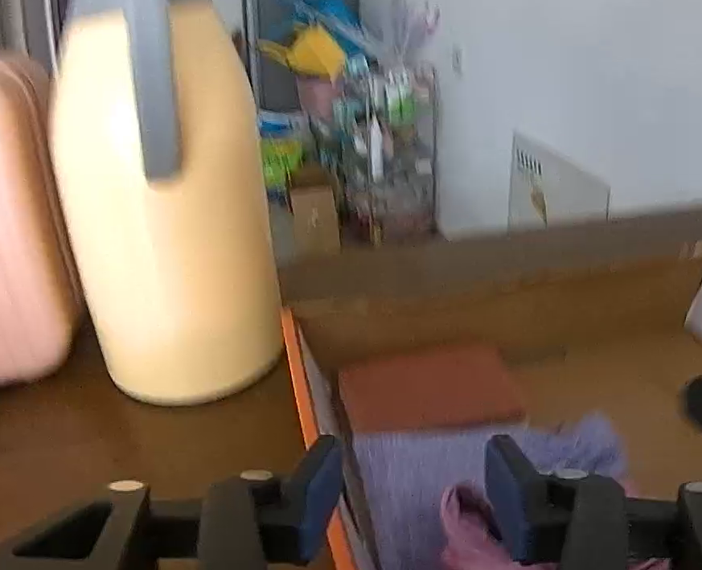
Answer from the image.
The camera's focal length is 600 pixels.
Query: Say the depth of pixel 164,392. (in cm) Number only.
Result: 39
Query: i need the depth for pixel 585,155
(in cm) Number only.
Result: 123
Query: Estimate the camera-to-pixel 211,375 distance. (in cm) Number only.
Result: 39
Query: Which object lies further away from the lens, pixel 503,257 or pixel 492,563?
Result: pixel 503,257
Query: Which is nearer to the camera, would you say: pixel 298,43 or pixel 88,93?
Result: pixel 88,93
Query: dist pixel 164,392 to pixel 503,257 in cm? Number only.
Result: 33
